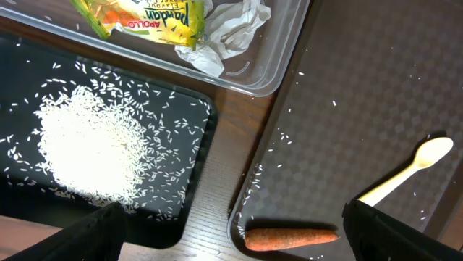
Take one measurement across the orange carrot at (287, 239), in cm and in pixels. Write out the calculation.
Physical size ≈ 13.2 cm
Edge pixels: (244, 239), (336, 239)
Apparent size = 336 − 244 = 92 px
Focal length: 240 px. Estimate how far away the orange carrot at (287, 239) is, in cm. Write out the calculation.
Distance from the camera = focal length × physical size / apparent size = 240 × 13.2 / 92 = 34.4 cm
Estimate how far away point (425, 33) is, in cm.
29.2
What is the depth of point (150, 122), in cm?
28.1
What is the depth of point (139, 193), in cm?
29.6
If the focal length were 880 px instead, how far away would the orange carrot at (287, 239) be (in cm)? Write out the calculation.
Distance from the camera = focal length × physical size / apparent size = 880 × 13.2 / 92 = 126.3 cm
